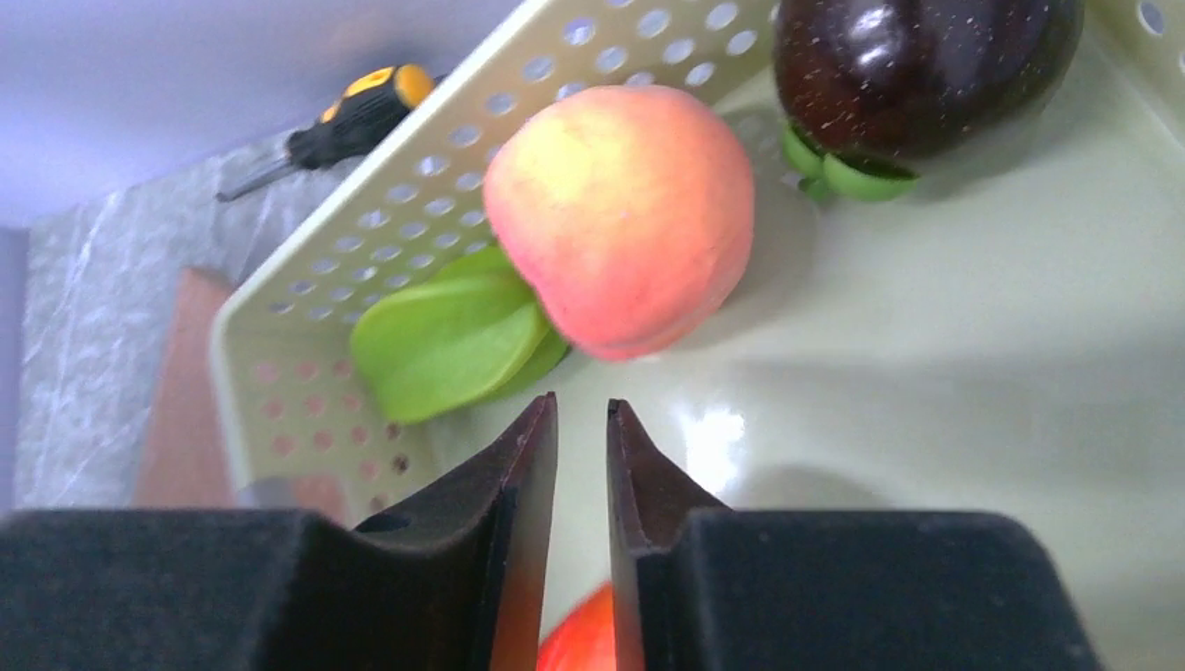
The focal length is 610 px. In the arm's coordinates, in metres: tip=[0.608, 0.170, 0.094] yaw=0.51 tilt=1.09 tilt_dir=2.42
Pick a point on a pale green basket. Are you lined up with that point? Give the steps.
Pale green basket: pixel (397, 222)
Spot straight below the gripper: (696, 406)
Error right in the image ≈ -0.070 m
Error up in the image ≈ 0.059 m
Image right, in the arm's axes = (cos(yaw), sin(yaw)) = (cos(0.51), sin(0.51)) = (0.873, 0.488)
Image up, in the arm's axes = (-sin(yaw), cos(yaw)) = (-0.488, 0.873)
Move = error right × image right + error up × image up = -0.070 × (0.873, 0.488) + 0.059 × (-0.488, 0.873) = (-0.090, 0.017) m
New position = tip + move = (0.608, 0.170) + (-0.090, 0.017) = (0.518, 0.187) m
Distance to move = √((-0.090)² + 0.017²) = 0.092 m
Lined up (within 0.02 m)? 0.092 ≥ 0.02, so no
